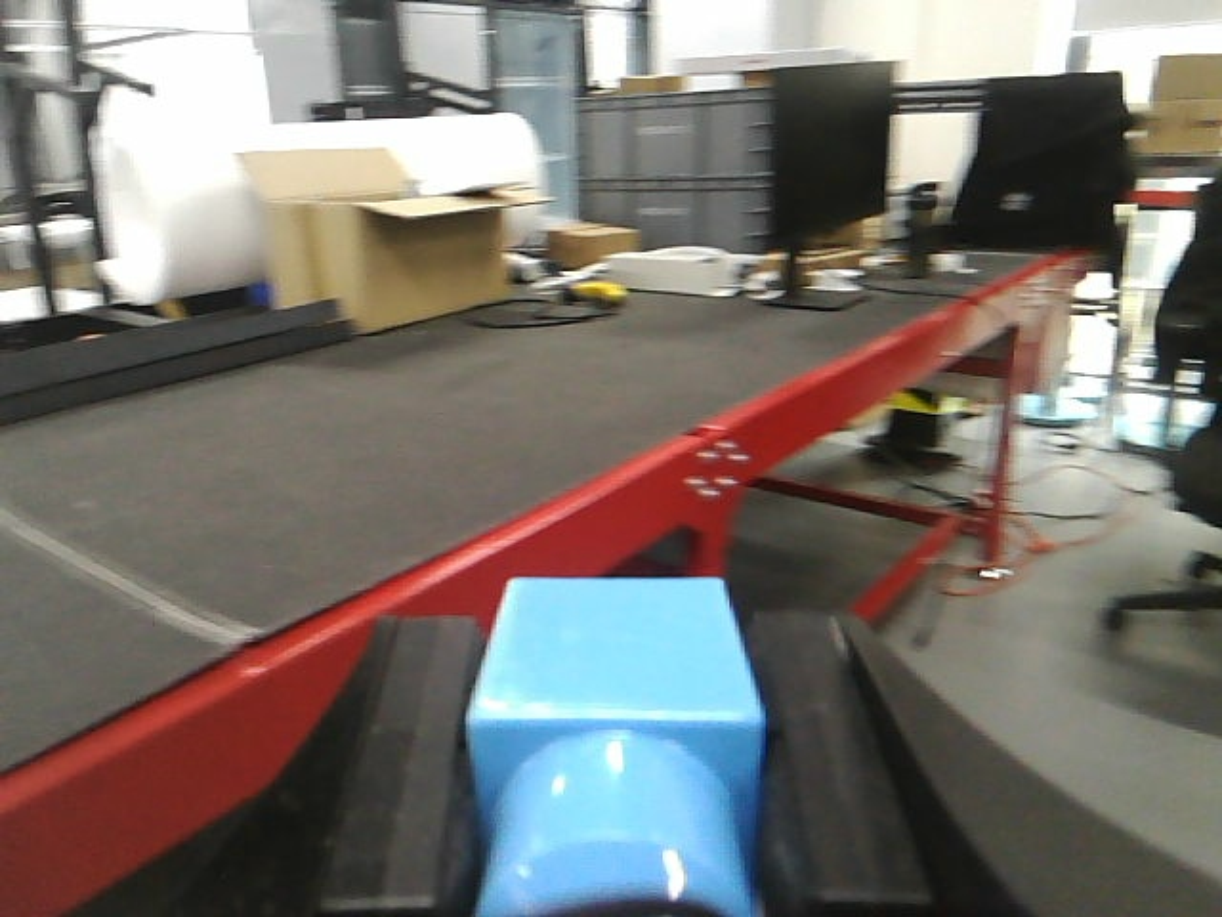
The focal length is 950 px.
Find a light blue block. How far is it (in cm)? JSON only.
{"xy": [617, 698], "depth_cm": 9.9}
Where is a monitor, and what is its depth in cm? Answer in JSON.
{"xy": [829, 106], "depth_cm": 186.9}
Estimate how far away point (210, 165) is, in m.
1.865
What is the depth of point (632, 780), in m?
0.091
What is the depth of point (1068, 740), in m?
1.671
